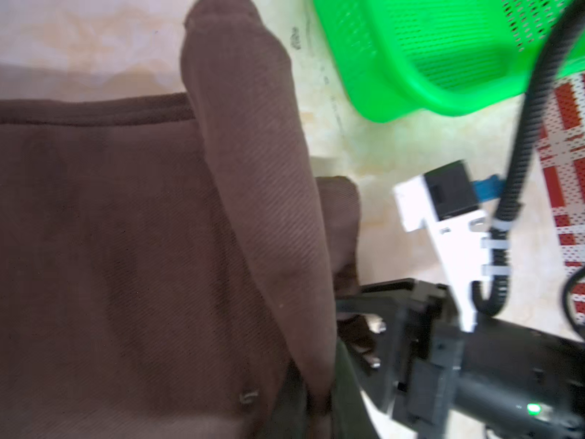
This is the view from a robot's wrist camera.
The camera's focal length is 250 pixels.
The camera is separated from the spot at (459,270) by 13.8 cm.
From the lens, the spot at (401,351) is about 13.4 cm away.
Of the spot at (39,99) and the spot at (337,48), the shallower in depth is the spot at (39,99).
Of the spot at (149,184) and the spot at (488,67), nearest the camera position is the spot at (149,184).
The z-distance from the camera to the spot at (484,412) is 12.3 cm.
